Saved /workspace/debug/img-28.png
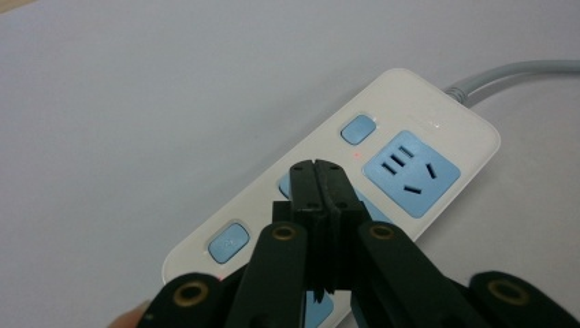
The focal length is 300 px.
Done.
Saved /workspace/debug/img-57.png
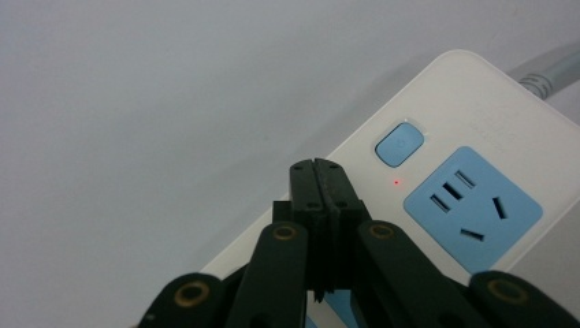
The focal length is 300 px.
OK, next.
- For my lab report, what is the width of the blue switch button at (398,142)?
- A gripper closing on the blue switch button at (398,142) needs an opening of about 11 millimeters.
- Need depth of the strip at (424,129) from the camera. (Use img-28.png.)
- The strip at (424,129) has a depth from the camera of 152 millimeters.
